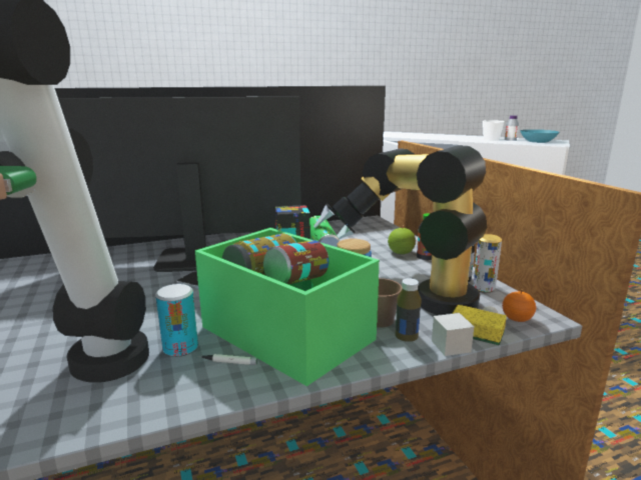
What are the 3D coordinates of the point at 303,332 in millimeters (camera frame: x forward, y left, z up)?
(756, 27, -150)

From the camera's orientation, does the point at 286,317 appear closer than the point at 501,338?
Yes

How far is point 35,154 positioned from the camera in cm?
63.0

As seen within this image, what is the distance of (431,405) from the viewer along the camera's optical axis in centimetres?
173.7

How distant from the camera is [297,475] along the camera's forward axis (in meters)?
1.538

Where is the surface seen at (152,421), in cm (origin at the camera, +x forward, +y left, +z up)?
(70.6, 25.4, -27.5)

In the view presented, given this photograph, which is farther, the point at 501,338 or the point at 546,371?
the point at 546,371

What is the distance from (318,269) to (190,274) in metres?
0.473

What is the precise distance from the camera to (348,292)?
817mm

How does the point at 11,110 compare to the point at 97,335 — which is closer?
the point at 11,110

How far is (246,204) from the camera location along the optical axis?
1302 mm

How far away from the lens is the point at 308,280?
36.28 inches

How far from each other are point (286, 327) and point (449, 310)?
0.401 metres

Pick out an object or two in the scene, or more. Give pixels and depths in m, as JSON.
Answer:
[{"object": "can", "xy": [177, 320], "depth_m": 0.843}, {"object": "monitor", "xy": [188, 166], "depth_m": 1.224}, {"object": "block", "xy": [452, 334], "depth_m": 0.858}]

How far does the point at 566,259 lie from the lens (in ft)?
3.585

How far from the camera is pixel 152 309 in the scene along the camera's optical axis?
3.446ft

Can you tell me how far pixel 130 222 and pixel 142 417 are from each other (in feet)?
2.282

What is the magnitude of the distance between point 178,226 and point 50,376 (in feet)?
1.849
